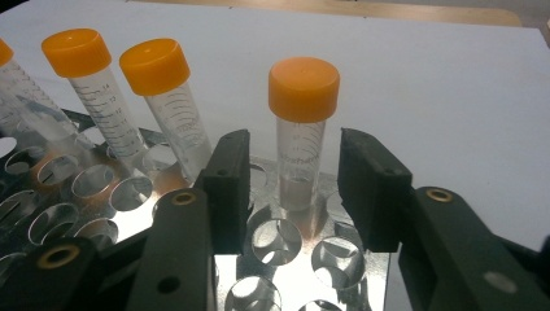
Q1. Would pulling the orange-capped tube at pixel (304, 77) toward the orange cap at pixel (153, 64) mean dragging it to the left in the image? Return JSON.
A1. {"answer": "yes"}

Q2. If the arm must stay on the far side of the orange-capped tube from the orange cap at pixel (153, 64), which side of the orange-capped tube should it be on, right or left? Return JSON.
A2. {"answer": "right"}

